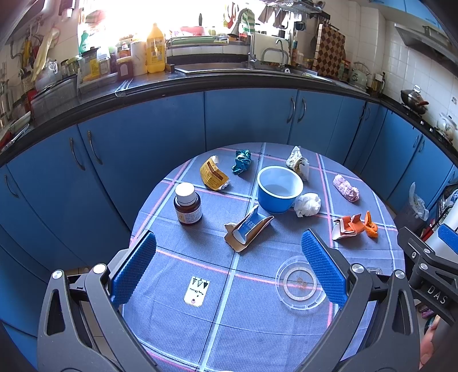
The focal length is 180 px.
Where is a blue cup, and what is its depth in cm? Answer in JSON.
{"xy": [280, 185], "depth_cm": 35.2}
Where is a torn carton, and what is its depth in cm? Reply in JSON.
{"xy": [240, 234], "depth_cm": 26.9}
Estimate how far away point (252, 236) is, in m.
0.269
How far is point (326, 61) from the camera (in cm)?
93.6
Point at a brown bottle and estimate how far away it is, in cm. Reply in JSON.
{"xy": [186, 202], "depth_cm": 26.1}
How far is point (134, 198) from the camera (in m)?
0.566
